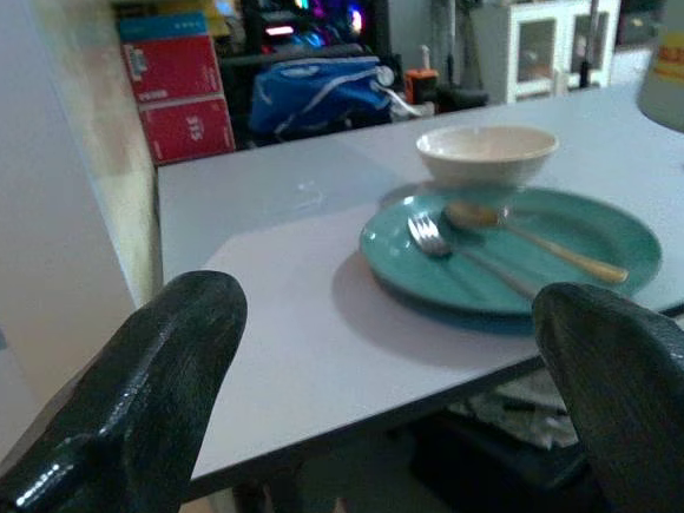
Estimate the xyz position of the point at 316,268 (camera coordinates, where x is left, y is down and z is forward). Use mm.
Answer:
(21, 10, 415)

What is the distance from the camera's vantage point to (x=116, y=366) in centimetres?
6.5

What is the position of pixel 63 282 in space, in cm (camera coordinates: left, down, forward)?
(18.0, 1.7, 31.2)

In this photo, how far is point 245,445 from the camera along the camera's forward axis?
0.256 meters

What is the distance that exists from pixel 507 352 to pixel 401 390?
0.074 meters

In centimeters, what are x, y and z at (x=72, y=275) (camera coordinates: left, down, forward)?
(17.4, 1.2, 31.2)

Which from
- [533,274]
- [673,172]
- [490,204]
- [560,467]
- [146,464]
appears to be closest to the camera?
[146,464]

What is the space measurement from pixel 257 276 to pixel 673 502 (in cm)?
37.0

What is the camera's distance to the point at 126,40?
77.0 centimetres

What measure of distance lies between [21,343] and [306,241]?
0.795ft

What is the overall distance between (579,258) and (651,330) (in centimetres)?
31.9

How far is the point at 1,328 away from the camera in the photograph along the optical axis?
0.314 meters

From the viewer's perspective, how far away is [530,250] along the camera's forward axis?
0.394 m

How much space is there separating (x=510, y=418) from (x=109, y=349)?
0.910m

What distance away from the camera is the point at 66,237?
301 millimetres

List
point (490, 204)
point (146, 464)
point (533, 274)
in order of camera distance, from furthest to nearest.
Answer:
1. point (490, 204)
2. point (533, 274)
3. point (146, 464)

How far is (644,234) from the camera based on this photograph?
0.360 m

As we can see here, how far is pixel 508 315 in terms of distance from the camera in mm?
313

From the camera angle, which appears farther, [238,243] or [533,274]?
[238,243]

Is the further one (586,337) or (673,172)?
(673,172)

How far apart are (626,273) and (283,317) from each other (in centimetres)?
24.8

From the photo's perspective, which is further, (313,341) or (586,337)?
(313,341)

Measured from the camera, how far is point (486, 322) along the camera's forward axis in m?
0.324
